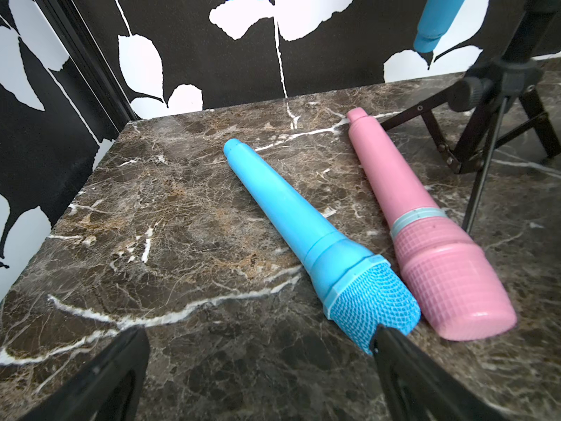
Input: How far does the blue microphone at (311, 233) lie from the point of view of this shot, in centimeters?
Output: Approx. 16.8 centimeters
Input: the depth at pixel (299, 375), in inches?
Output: Approx. 5.9 inches
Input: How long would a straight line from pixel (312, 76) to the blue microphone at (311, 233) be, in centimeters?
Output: Approx. 31.2 centimeters
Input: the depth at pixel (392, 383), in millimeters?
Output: Approx. 92 millimeters
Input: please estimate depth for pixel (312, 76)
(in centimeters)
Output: Approx. 38.7 centimeters
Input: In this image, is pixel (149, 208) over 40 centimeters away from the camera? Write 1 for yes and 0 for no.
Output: 0
